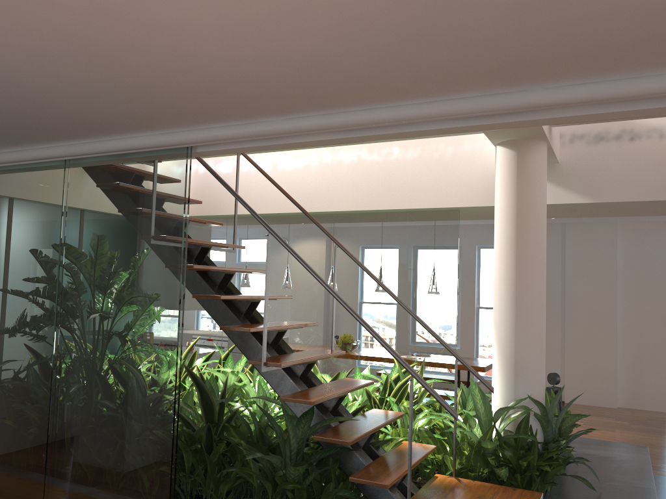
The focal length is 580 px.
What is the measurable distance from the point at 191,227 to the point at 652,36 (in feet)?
16.6

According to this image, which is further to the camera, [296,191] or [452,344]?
[296,191]

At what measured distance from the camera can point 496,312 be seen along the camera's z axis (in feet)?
12.3

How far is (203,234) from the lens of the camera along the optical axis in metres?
6.03

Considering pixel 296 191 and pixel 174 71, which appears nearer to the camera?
pixel 174 71

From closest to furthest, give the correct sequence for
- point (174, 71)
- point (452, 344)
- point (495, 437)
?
1. point (174, 71)
2. point (495, 437)
3. point (452, 344)

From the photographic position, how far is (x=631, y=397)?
26.9 ft

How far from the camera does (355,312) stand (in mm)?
2751

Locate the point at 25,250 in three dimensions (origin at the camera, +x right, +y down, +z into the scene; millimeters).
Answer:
(-1867, 6, 3505)

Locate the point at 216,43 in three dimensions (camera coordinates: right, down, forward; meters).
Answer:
(-0.37, -0.66, 1.84)

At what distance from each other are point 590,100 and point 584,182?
241cm

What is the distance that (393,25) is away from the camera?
168 cm

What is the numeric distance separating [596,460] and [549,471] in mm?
1151

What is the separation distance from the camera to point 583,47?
1786 mm

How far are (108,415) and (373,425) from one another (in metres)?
1.43

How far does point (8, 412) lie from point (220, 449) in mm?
1390

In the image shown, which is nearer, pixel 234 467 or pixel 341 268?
pixel 234 467

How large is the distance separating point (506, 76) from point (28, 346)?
3.03 meters

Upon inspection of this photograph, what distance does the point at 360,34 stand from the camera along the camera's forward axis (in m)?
1.74

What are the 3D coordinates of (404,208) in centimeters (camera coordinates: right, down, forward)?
(61, -35, 490)

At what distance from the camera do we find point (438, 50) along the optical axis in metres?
1.84

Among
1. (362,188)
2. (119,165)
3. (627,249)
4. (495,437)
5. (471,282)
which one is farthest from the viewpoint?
(471,282)

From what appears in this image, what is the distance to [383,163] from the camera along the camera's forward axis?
502cm
